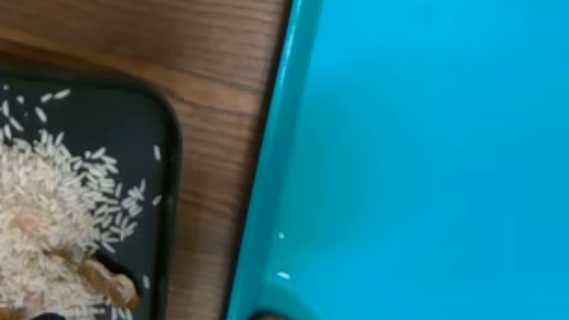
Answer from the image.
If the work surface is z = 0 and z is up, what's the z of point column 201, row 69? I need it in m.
0.000 metres

